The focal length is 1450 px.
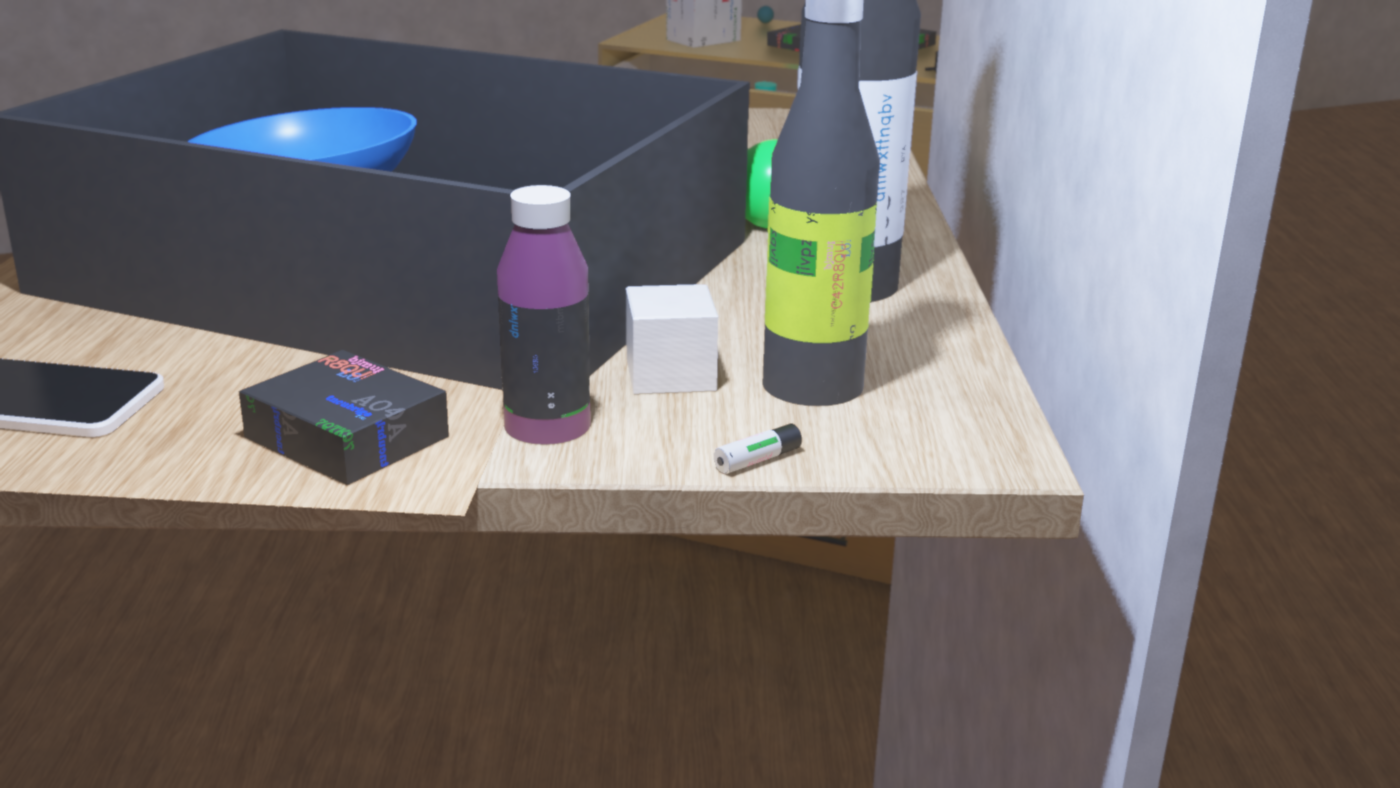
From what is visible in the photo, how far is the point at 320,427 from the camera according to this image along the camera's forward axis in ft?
2.403

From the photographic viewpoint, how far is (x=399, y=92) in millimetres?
1135

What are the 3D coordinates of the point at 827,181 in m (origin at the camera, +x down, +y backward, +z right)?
(-0.113, -0.773, 0.068)

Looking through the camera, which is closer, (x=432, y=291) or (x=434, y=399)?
(x=434, y=399)

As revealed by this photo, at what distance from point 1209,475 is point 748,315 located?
329 mm

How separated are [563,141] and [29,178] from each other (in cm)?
37.2

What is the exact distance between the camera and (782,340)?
2.695 ft

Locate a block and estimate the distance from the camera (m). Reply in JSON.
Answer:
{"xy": [671, 339], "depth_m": 0.827}

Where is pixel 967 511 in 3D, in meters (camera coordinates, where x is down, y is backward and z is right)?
(0.061, -0.750, 0.138)

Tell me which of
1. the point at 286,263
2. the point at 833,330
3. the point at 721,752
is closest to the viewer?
the point at 833,330

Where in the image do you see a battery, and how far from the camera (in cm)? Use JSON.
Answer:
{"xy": [757, 448], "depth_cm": 75.8}

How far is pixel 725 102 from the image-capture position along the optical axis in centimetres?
99.0

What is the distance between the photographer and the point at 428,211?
811mm

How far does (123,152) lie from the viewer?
0.879 metres

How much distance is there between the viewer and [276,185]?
84.4cm

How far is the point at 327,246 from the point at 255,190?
55 mm

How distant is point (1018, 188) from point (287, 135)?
538 mm

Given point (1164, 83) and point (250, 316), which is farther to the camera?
point (250, 316)

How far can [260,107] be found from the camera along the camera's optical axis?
1.145 meters
